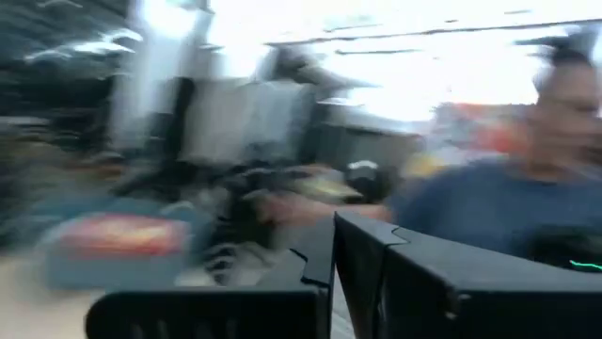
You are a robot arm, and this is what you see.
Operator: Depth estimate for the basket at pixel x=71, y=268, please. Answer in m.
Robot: 0.526 m
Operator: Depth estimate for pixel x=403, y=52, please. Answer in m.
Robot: 2.828 m
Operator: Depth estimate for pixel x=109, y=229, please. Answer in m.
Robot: 0.596 m
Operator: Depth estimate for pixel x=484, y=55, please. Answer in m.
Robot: 2.566 m
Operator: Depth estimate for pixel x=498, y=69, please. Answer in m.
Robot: 2.511 m
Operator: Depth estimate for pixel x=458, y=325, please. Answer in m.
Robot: 0.036 m
